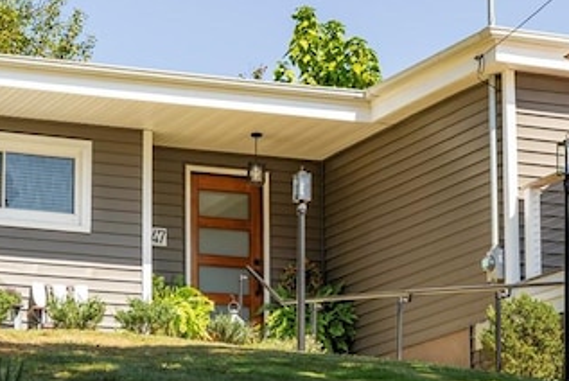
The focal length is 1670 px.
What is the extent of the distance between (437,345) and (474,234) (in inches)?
52.2

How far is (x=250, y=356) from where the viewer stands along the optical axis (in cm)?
1352

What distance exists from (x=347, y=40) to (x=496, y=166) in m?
12.1

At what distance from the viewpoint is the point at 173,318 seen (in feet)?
59.8

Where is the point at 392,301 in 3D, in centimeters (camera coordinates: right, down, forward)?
(125, 129, 1944)

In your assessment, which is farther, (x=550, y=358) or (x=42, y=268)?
(x=42, y=268)

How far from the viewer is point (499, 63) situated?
17.4 metres

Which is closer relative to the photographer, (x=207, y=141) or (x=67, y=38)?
(x=207, y=141)

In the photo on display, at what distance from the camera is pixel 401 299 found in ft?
57.9

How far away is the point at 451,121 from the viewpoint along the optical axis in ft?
60.7

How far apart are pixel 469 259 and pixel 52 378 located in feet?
24.4

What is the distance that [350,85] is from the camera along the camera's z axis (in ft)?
96.0

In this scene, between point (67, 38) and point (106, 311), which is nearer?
point (106, 311)

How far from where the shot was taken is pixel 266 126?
19.5m

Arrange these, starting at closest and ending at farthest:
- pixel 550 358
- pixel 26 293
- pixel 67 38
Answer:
pixel 550 358
pixel 26 293
pixel 67 38

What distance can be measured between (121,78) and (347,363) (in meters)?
5.89

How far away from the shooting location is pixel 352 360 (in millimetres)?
13745

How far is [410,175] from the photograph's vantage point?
63.2 ft

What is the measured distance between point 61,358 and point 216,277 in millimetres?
7978

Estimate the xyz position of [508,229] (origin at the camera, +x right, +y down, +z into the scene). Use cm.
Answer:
(232, 40, 1735)

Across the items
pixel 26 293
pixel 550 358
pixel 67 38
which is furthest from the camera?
pixel 67 38

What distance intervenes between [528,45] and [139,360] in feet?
21.3

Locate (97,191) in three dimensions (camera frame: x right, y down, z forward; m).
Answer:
(-2.15, 0.01, 19.20)
